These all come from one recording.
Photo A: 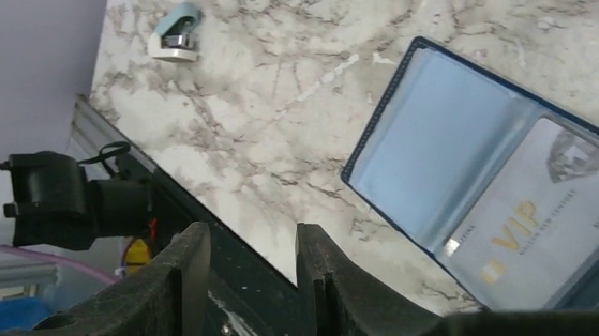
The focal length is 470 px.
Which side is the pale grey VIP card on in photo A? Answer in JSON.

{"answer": "right"}

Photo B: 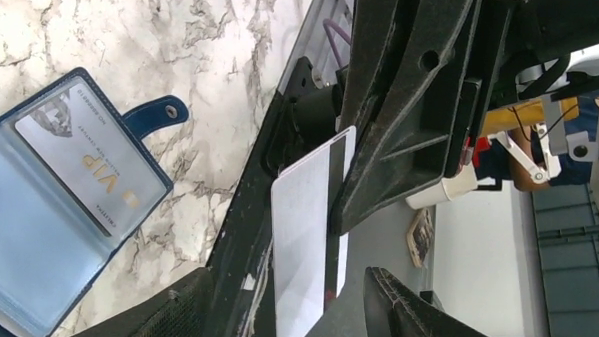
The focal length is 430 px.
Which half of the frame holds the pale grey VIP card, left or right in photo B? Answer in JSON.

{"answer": "left"}

